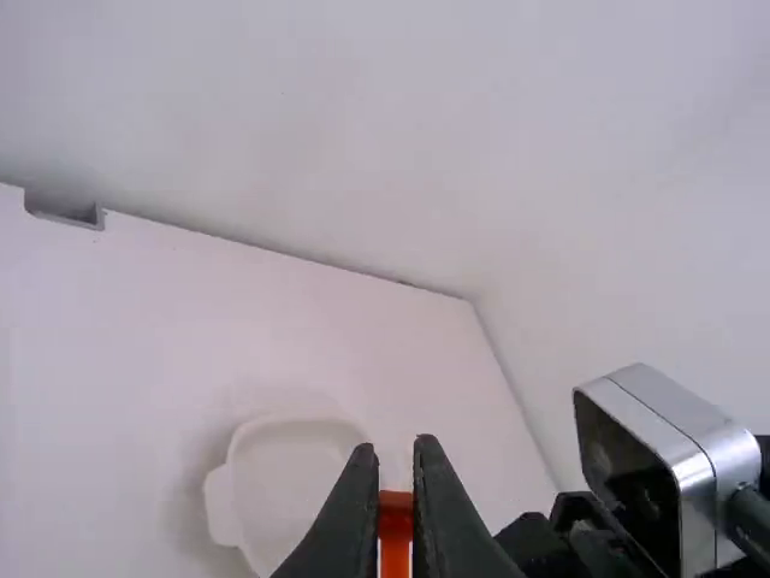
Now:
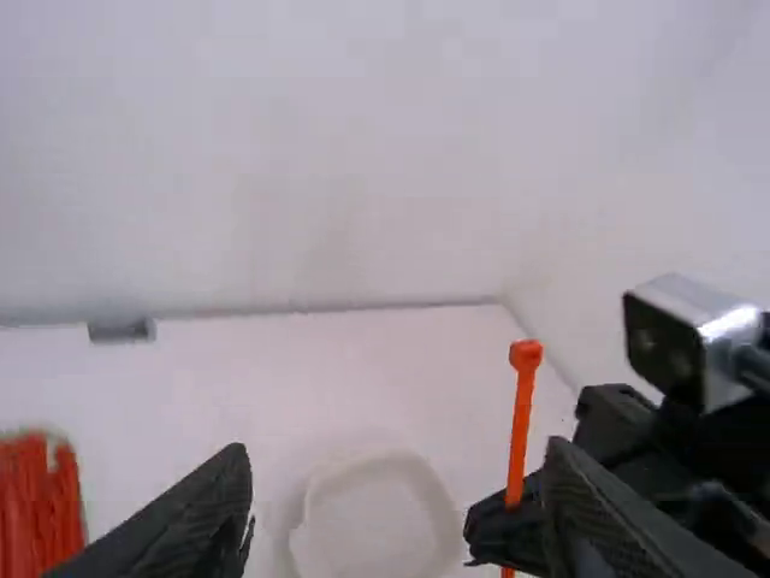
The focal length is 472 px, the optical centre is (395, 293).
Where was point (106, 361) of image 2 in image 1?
[39, 239]
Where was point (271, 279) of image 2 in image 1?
[245, 208]
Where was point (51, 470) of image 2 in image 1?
out of view
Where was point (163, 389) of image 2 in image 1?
[98, 286]
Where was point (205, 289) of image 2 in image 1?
[171, 197]
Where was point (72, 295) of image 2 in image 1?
[15, 156]
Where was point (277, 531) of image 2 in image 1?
[191, 468]
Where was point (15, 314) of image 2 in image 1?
out of view
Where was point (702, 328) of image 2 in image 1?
moved
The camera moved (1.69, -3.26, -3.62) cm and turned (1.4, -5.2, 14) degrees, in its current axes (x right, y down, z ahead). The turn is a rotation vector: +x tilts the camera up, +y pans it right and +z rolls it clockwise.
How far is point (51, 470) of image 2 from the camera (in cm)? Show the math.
In image 1: out of view, so can't triangulate
Depth ~ 36.1 cm
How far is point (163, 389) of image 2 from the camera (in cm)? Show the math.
In image 1: (98, 286)
Lens distortion: small
With the camera's turn undone = (98, 286) rotated by (-1.4, 5.2, -14) degrees = (162, 361)
Shift in y = 361 - 389 = -28 px
Pixels from centre = 361 - 293 = 68 px
Depth = (focal length * move down - pixels from centre * move ahead) / shift = (472 * (-3.26) - 68 * (-3.62)) / (-28) = (-1538.72 - (-246.16)) / (-28) = -1292.56 / (-28) = 46.2 cm
